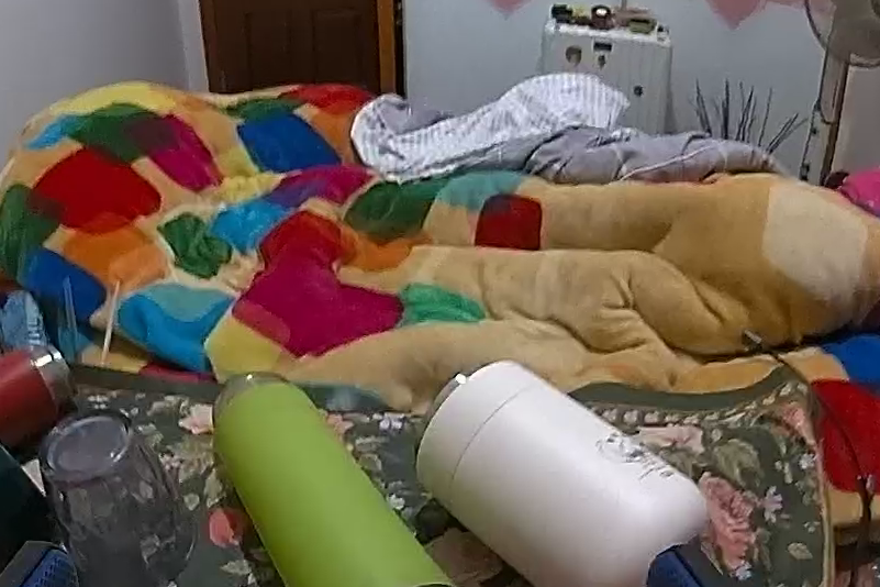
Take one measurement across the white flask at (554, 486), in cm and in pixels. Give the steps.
Physical span ≈ 7.8 cm
Edge pixels: (502, 558), (603, 419)
Span in the image = √((603 − 502)² + (558 − 419)²) = 172 px
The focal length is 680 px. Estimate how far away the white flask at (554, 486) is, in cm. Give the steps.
Distance = focal length × physical span ÷ span in the image = 680 × 7.8 ÷ 172 = 30.8 cm
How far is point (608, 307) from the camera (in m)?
0.626
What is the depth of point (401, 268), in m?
0.750
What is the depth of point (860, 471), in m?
0.465
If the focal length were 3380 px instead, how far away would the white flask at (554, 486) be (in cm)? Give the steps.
Distance = focal length × physical span ÷ span in the image = 3380 × 7.8 ÷ 172 = 153.3 cm
